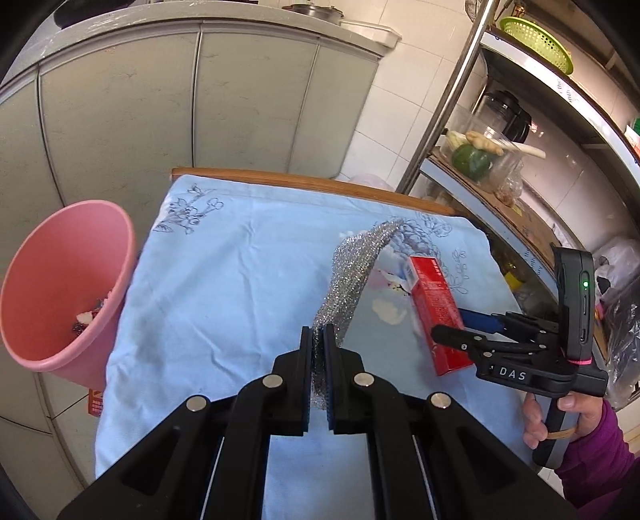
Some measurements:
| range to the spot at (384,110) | 88.4 centimetres |
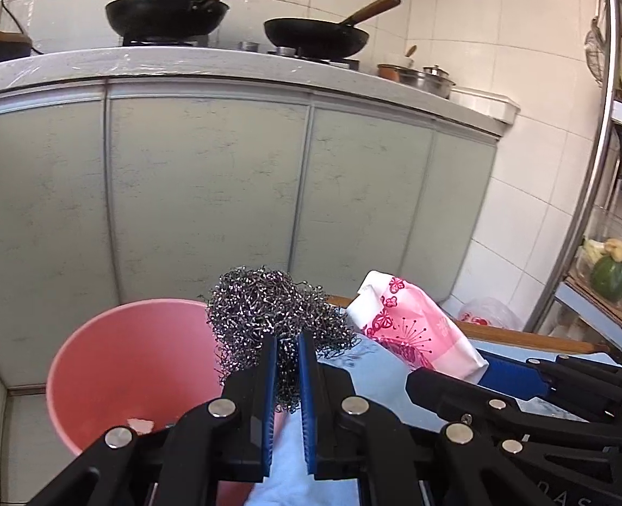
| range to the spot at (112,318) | 31.2 centimetres |
